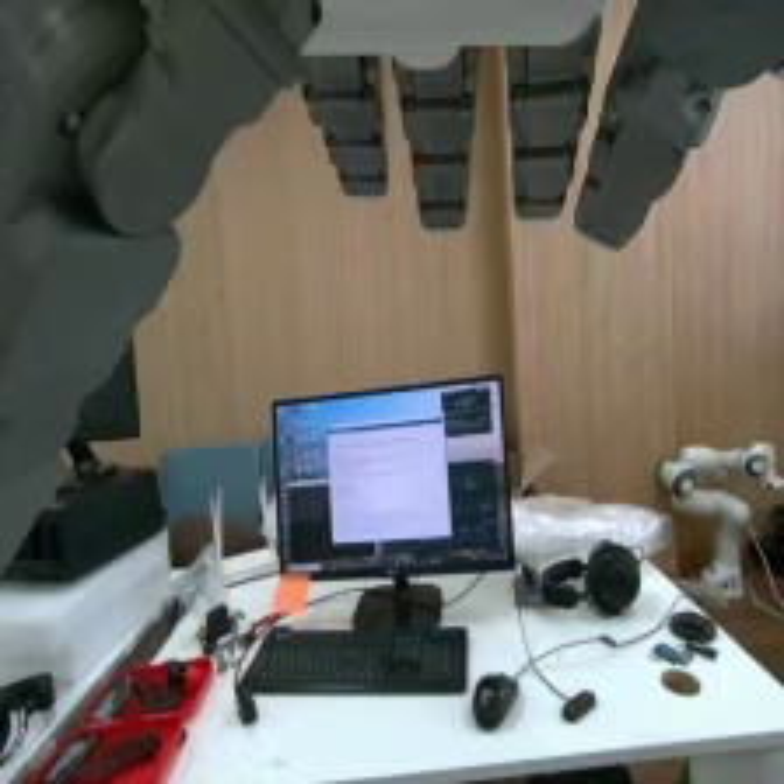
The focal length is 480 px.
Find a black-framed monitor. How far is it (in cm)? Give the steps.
Position in the image: (400, 484)
Endpoints: (278, 513), (508, 498)
Apparent span = √((508 − 278)² + (513 − 498)²) = 230 px
True span ≈ 52.9 cm
Distance from the camera = focal length × true span / apparent span = 480 × 52.9 / 230 = 110.4 cm
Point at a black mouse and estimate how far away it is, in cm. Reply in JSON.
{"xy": [495, 698], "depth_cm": 78.3}
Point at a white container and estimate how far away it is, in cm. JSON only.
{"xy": [68, 631], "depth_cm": 98.6}
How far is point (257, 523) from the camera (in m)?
2.468
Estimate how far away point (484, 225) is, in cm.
262.7
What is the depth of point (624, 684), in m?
0.823
